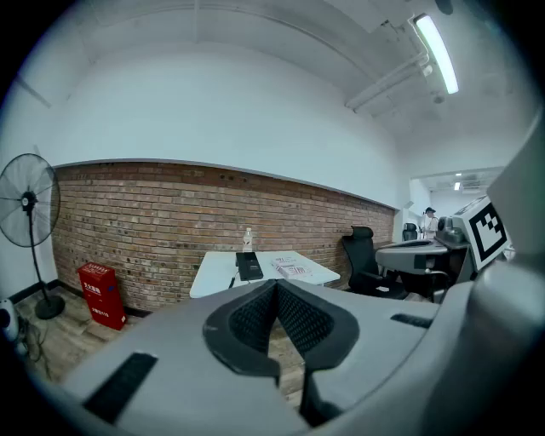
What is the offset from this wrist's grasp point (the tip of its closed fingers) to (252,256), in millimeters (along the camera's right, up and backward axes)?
(-128, -180, -628)

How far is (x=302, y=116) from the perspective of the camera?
45.16 inches

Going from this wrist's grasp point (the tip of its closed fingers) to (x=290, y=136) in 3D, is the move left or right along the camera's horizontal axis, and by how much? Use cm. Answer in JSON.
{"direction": "right", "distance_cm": 16.1}

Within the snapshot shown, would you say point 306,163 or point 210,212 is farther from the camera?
point 306,163

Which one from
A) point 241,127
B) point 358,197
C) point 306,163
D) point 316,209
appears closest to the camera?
point 241,127

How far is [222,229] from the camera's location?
1.039 meters

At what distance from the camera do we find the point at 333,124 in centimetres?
130.9

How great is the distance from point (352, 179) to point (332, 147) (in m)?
0.459

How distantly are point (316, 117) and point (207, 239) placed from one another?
1694 mm

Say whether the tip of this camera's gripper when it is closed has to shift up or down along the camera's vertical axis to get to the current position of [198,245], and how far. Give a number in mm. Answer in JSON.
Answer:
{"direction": "down", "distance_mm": 182}

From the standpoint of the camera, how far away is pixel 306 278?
65.9 cm

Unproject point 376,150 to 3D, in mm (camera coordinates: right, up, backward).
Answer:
(1734, 1123, -1664)

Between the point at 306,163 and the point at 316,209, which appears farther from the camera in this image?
the point at 316,209

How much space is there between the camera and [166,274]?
0.871m

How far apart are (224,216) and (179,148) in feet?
2.120

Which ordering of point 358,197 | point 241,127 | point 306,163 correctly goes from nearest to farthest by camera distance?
point 241,127, point 306,163, point 358,197

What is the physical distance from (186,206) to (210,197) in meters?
0.219

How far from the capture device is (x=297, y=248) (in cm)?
129.4

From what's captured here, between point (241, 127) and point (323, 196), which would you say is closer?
point (241, 127)

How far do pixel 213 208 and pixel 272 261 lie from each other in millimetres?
640

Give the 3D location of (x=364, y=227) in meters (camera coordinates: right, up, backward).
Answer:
(1.168, -0.133, -1.434)

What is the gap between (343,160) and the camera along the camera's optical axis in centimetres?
134.6

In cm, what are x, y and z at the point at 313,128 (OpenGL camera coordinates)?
(44.1, 96.5, -119.6)

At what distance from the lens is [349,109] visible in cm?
145.7

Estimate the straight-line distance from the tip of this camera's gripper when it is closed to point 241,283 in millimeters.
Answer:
563

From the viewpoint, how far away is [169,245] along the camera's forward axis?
0.888 metres

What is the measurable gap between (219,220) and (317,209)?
1003mm
